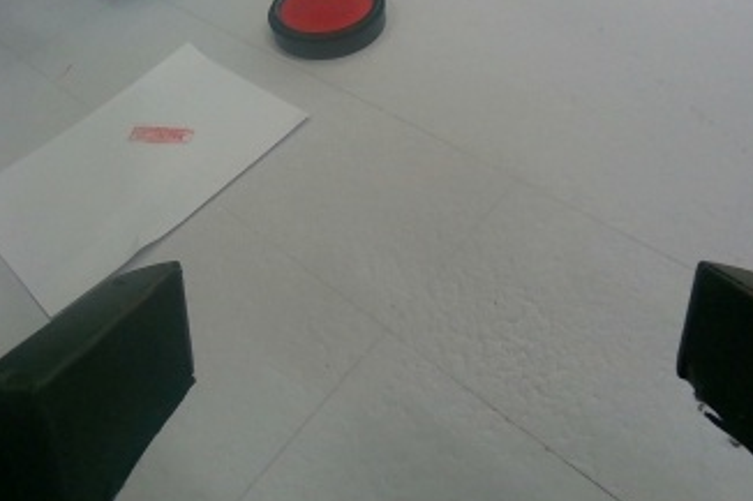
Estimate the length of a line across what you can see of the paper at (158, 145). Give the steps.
Actual size ≈ 14.5 cm
Edge pixels: (4, 258), (245, 83)
Apparent size = √((245 − 4)² + (258 − 83)²) = 298 px
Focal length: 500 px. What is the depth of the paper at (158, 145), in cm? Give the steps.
Depth = focal length × actual size ÷ apparent size = 500 × 14.5 ÷ 298 = 24.3 cm
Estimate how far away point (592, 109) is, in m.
0.246
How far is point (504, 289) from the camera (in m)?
0.197
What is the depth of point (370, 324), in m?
0.194
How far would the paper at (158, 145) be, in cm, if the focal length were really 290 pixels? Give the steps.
Depth = focal length × actual size ÷ apparent size = 290 × 14.5 ÷ 298 = 14.1 cm
